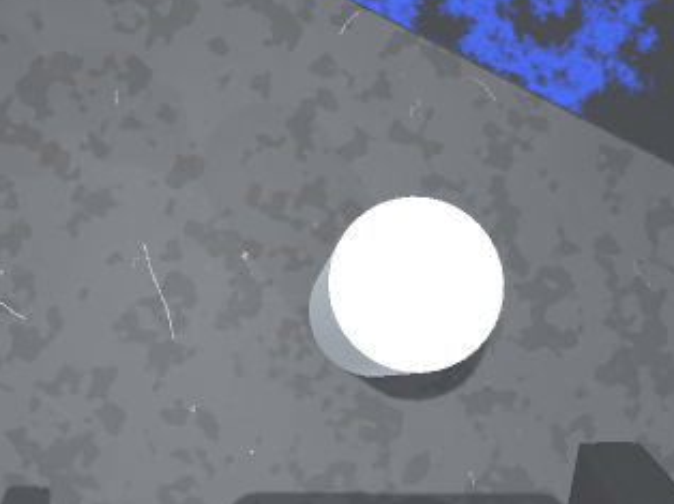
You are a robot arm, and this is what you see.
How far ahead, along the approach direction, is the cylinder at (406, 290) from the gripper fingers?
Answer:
9 centimetres along the approach axis.
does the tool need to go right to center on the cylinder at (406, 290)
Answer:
Yes
